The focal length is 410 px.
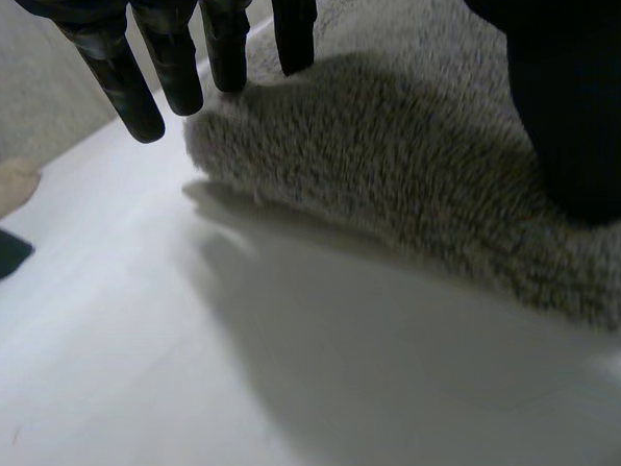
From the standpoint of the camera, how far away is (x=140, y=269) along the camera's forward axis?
0.695 feet

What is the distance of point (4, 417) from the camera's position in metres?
0.17

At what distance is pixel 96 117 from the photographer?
588 mm

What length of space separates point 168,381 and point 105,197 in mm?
225

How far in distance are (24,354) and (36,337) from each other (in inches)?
0.40

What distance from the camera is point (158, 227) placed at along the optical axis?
0.783 feet

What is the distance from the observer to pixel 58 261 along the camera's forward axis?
10.50 inches

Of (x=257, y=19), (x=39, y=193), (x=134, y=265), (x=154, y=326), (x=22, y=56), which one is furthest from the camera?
(x=257, y=19)

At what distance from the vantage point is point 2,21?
1.647 ft

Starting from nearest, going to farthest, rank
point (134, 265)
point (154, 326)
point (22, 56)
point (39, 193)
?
point (154, 326), point (134, 265), point (39, 193), point (22, 56)

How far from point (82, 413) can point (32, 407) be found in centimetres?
3.1

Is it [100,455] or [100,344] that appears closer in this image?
[100,455]

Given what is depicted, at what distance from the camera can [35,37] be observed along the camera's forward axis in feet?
1.72

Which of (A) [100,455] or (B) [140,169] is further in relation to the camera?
(B) [140,169]

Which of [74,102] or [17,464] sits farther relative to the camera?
[74,102]

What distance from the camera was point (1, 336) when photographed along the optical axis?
22.0cm

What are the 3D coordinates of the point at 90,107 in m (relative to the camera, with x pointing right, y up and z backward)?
(-0.316, 0.179, -0.581)

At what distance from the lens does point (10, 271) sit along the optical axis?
0.28 meters

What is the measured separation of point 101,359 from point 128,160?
252 millimetres

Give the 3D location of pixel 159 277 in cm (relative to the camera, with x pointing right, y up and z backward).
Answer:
(-7.3, -2.2, -19.8)

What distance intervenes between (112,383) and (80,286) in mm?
91

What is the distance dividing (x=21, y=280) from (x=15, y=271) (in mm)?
25

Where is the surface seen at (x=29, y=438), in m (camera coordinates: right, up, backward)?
(-0.105, -0.076, -0.150)
